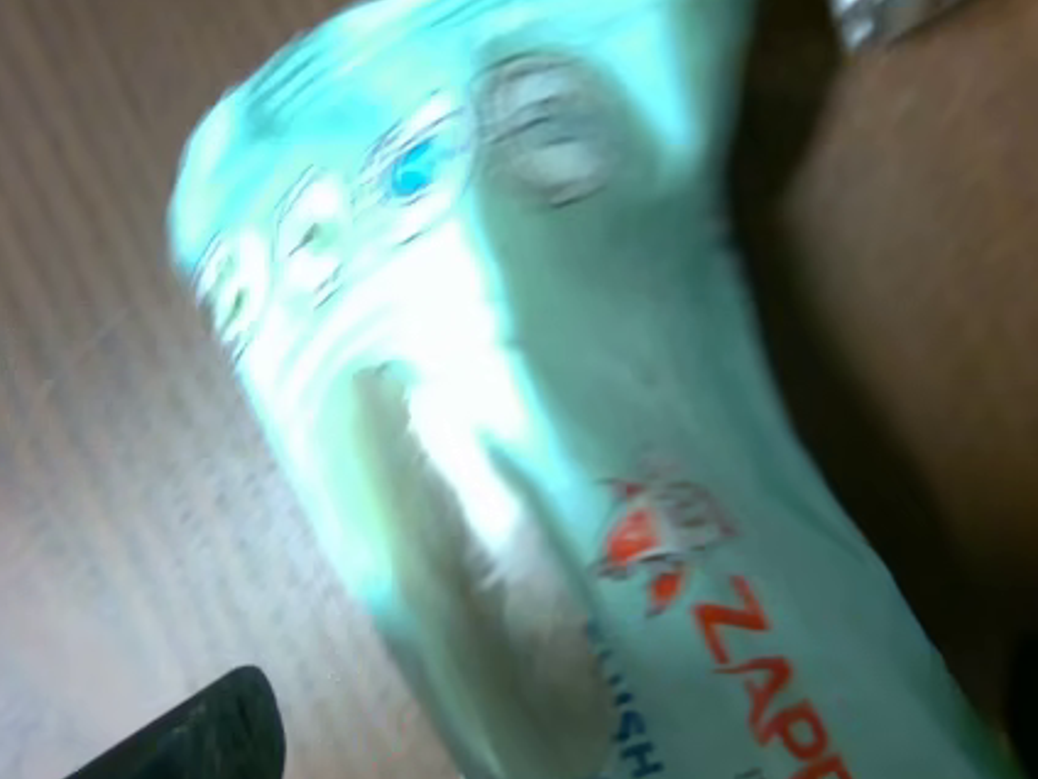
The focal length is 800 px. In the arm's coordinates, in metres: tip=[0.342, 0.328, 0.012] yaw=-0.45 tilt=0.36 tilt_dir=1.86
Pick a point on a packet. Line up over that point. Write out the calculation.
Packet: pixel (461, 268)
Where the gripper would land: (617, 716)
Error right in the picture: about -0.010 m
Error up in the picture: about 0.052 m
Picture right, in the arm's axes = (cos(yaw), sin(yaw)) = (cos(-0.45), sin(-0.45)) = (0.900, -0.435)
Picture up, in the arm's axes = (-sin(yaw), cos(yaw)) = (0.435, 0.900)
Move = error right * picture right + error up * picture up = -0.010 * (0.900, -0.435) + 0.052 * (0.435, 0.900) = (0.014, 0.051) m
Target = tip + move = (0.342, 0.328) + (0.014, 0.051) = (0.356, 0.379) m
Length of the move = sqrt(0.014^2 + 0.051^2) = 0.053 m
Lined up to begin with (within 0.02 m)? 0.053 >= 0.02, so no
